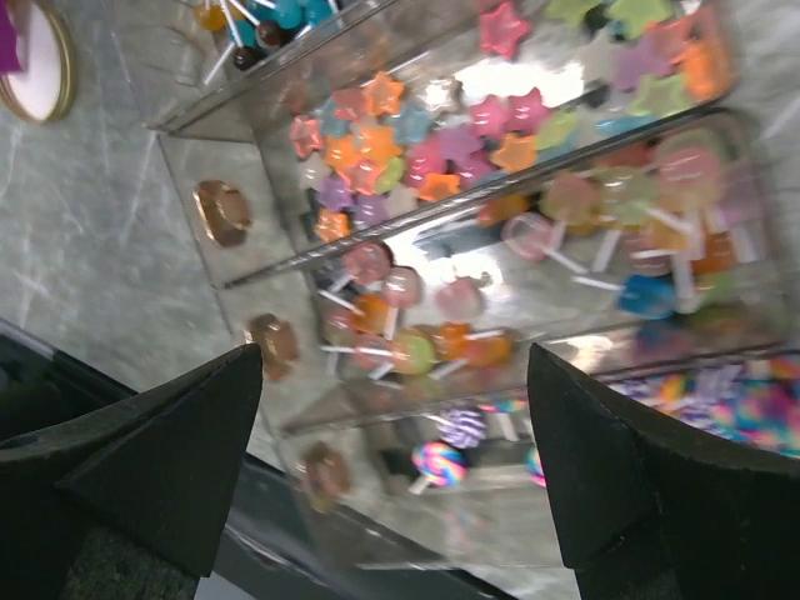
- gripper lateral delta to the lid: left: 0.267 metres
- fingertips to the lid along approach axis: 0.259 metres
